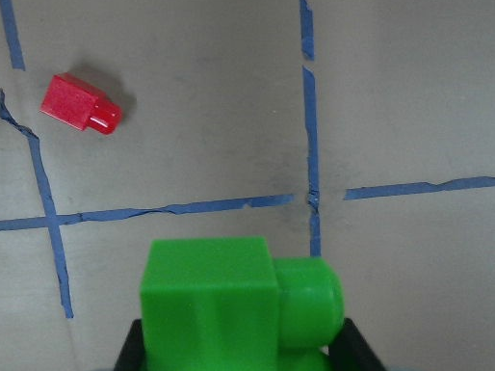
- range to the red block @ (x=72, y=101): 0.347 metres
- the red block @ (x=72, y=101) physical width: 0.036 metres
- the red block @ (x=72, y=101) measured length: 0.059 metres
